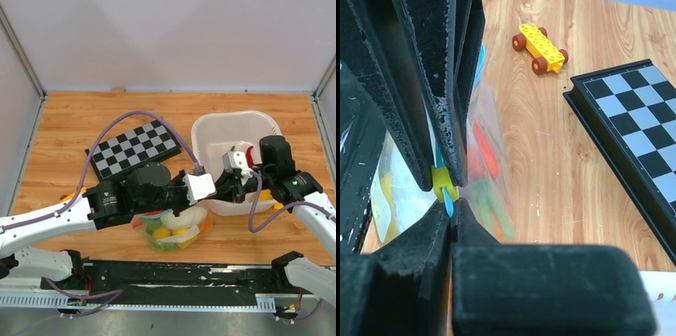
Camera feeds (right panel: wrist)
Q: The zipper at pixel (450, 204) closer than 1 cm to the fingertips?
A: no
